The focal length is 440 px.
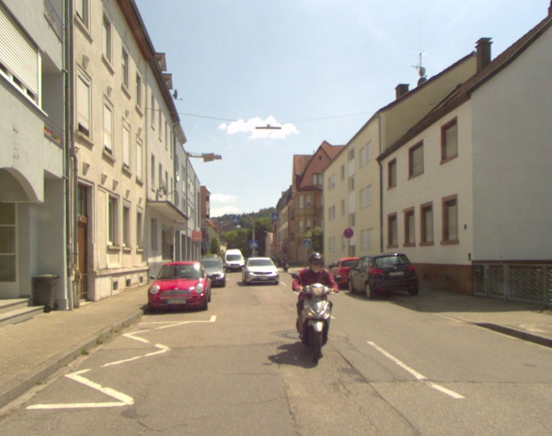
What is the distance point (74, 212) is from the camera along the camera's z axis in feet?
38.5

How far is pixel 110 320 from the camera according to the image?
10.3m

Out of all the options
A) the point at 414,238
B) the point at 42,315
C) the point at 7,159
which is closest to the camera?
the point at 7,159

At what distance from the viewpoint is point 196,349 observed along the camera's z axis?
758cm

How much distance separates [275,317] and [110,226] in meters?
8.38

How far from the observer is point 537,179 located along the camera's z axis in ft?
51.5

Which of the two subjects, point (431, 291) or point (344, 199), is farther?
point (344, 199)

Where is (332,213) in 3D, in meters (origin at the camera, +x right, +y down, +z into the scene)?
(4.97, -0.30, 39.63)

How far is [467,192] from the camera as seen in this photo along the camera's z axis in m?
15.7

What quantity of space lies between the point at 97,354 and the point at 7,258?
5.23m

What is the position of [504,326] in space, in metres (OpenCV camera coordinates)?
(5.13, 2.47, 9.92)

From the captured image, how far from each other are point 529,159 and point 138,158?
51.3 ft

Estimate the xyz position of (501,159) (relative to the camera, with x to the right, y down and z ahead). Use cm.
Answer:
(767, -193, 1555)

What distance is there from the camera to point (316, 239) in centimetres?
4567

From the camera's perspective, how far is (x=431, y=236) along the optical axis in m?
18.8

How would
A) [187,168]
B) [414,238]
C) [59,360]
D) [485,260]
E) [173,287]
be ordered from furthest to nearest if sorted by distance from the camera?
[187,168] → [414,238] → [485,260] → [173,287] → [59,360]

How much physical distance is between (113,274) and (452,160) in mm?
13021

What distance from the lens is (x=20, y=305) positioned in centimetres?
1004

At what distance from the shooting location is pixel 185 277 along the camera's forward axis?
47.8ft

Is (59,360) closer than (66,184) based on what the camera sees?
Yes

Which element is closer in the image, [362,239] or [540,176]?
[540,176]

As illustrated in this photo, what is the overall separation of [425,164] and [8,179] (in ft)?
51.9

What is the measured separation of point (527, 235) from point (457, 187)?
112 inches
